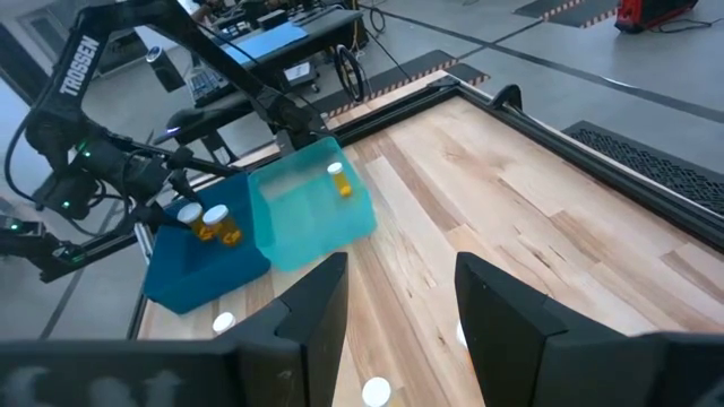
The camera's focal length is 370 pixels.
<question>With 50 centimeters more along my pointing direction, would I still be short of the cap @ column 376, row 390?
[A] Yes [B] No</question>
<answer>B</answer>
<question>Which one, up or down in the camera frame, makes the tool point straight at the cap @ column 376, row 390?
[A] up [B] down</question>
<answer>B</answer>
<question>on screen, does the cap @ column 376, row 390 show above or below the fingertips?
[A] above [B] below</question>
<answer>B</answer>
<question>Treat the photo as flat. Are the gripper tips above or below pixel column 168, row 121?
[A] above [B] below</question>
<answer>B</answer>
